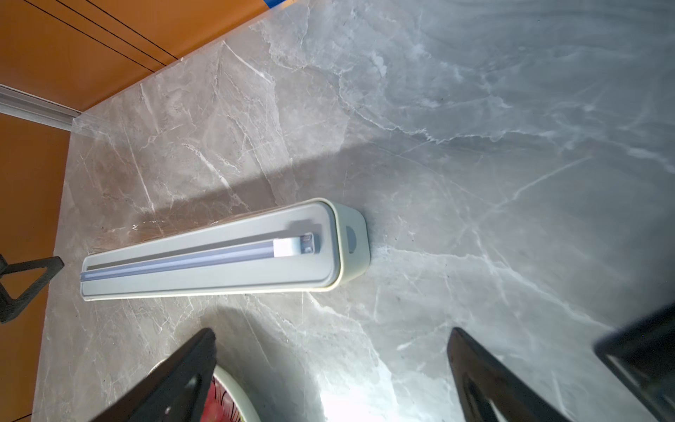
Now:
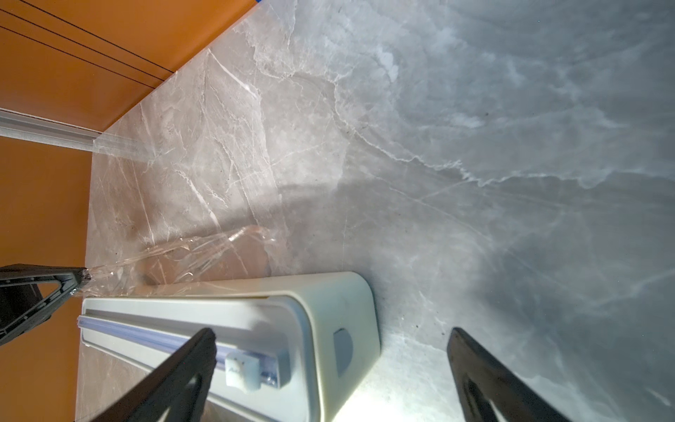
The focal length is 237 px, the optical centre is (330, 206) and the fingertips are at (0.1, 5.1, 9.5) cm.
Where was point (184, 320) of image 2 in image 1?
[222, 239]
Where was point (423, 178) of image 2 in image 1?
[402, 141]
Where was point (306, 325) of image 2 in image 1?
[332, 215]
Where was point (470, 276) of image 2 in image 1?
[430, 201]
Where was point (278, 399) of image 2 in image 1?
[310, 265]
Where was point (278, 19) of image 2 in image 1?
[293, 23]
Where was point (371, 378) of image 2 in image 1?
[363, 280]
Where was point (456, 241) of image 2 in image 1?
[422, 180]
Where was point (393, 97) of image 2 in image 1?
[383, 86]
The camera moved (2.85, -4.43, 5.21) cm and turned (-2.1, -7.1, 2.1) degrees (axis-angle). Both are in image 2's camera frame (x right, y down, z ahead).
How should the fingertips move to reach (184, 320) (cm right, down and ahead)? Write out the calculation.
Match in image 1: (222, 239)
Lens distortion: small
With the camera's turn undone = (222, 239) rotated by (2.1, 7.1, -2.1) degrees = (257, 232)
Parallax in y = 232 - 320 = -88 px
Pixels from centre = 232 - 206 = 26 px
Depth = (focal length * move down - pixels from centre * move ahead) / parallax = (237 * (-4.43) - 26 * 5.21) / (-88) = (-1049.91 - 135.46) / (-88) = -1185.37 / (-88) = 13.5 cm
Right of the camera ≈ -8.3 cm
Down from the camera ≈ 6.1 cm
From the fingertips = (right, down, depth) - fingertips = (-8.3, 6.1, 13.5) - (0.1, 5.1, 9.5) = (-8.4, 1.0, 4.0) cm
Is that point where the fingertips would close? no
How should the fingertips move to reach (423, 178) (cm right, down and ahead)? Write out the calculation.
Match in image 1: (402, 141)
Lens distortion: small, but non-square pixels can throw off triangulation
Depth by eye ≈ 12.8 cm
Right of the camera = (x - centre x) * depth / focal length = (423 - 330) * 12.8 / 237 = 5.0 cm
Down from the camera = (y - centre y) * depth / focal length = (178 - 206) * 12.8 / 237 = -1.5 cm
From the fingertips = (right, down, depth) - fingertips = (5.0, -1.5, 12.8) - (0.1, 5.1, 9.5) = (4.9, -6.6, 3.3) cm
Is that point where the fingertips would close? no
